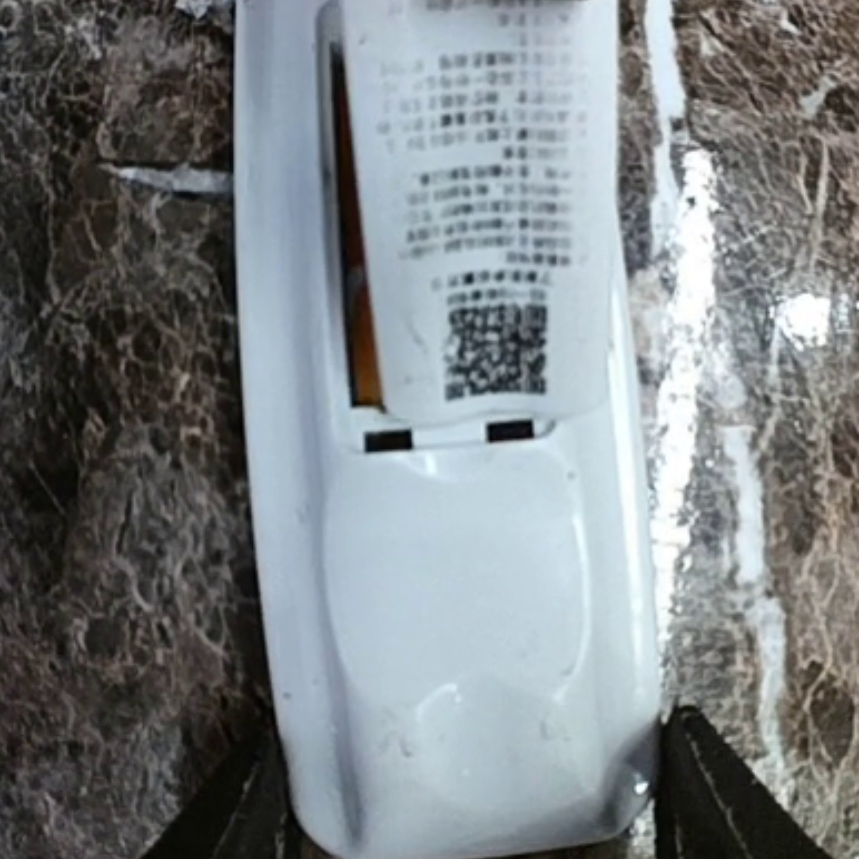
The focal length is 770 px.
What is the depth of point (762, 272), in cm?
11.2
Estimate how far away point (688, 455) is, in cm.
10.7
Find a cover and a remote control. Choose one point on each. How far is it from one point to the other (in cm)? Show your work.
Cover: at (477, 188), depth ≈ 6.8 cm
Remote control: at (459, 655), depth ≈ 8.1 cm
Difference across the image ≈ 4.9 cm
Depth difference = 8.1 - 6.8 = 1.3 cm
Total distance = √(difference across the image² + depth difference²) = √(4.9² + 1.3²) = 5.1 cm
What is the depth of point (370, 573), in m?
0.08
